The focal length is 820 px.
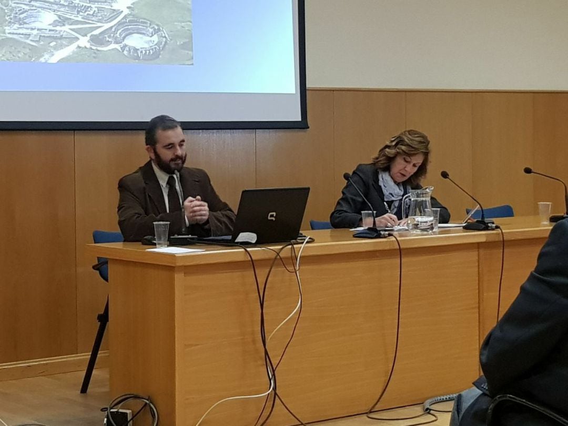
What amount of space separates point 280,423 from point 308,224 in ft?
7.47

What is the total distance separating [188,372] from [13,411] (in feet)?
4.02

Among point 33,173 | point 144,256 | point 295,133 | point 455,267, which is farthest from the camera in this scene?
point 295,133

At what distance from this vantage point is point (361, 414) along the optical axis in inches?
137

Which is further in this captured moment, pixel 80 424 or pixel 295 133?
pixel 295 133

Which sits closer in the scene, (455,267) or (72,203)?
(455,267)

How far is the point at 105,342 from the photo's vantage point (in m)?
4.80

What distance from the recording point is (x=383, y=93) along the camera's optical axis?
5613 mm

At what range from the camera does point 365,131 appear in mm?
5547

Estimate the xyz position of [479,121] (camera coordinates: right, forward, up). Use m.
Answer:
(1.41, 5.95, 0.66)

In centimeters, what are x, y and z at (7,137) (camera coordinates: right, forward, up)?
(-147, 440, 41)

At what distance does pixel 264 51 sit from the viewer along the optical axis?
16.8 ft

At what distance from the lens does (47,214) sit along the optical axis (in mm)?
4535

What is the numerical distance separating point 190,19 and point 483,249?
2283 millimetres

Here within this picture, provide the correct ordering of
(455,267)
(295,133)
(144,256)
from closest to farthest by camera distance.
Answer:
(144,256)
(455,267)
(295,133)

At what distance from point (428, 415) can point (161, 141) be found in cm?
170

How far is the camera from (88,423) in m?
3.51

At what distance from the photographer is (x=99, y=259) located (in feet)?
13.3

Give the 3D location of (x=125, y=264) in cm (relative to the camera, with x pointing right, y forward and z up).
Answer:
(-62, 322, -20)

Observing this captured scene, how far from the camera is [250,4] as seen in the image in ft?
16.7

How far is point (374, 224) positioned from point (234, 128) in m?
1.56

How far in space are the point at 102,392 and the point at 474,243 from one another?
196cm
